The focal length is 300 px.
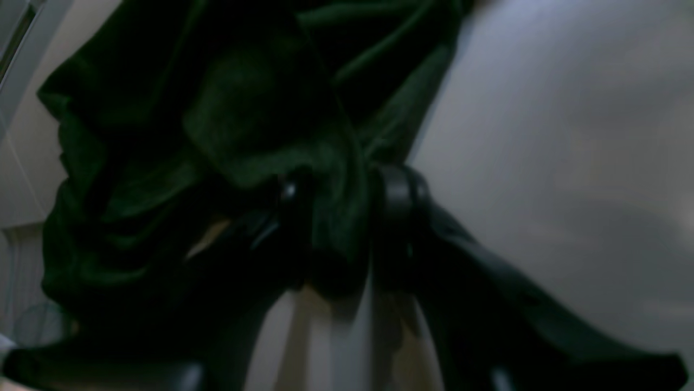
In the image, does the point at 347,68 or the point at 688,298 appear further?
the point at 347,68

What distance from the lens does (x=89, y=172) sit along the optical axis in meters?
0.153

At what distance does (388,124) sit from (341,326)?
3.21 inches

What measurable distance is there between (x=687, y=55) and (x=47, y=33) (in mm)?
423

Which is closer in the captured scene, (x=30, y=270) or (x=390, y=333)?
(x=390, y=333)

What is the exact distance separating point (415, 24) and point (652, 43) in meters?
0.076

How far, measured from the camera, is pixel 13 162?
0.240m

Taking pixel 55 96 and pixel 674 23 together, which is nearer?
pixel 674 23

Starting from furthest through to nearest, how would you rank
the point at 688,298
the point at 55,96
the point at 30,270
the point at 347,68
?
the point at 30,270, the point at 55,96, the point at 347,68, the point at 688,298

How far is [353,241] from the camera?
0.104m

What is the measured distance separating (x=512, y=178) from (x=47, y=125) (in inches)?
12.79

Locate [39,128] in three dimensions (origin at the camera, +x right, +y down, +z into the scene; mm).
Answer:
(-252, -56, 232)

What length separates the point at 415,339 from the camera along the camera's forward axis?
106 millimetres

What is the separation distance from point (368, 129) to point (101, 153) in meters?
0.143

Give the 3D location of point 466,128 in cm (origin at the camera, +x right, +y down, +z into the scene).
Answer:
(4.2, -2.6, 11.0)

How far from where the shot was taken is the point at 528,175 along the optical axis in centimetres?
10.0

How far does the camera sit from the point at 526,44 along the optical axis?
10.6cm

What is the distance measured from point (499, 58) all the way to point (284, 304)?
0.131m

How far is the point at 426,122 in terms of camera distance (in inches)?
4.47

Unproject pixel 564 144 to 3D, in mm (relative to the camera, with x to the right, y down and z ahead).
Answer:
(70, -18, 97)

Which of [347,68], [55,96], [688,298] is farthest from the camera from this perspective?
[55,96]

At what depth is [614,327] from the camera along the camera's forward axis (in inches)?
3.39

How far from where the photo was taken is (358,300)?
0.115 meters
